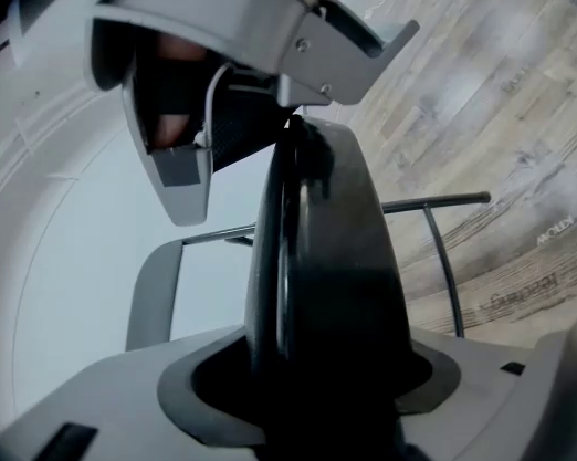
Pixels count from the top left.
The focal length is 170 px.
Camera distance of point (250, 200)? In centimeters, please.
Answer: The camera is 110.4 centimeters from point (250, 200).
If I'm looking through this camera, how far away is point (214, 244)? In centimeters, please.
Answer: It's 89.7 centimeters away.
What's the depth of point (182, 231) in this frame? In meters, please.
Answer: 0.896 meters from the camera.
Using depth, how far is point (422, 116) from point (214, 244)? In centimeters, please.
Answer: I get 106.5 centimeters.
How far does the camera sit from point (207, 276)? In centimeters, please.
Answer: Around 80.1 centimeters.
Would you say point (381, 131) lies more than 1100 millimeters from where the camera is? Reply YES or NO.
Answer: NO.
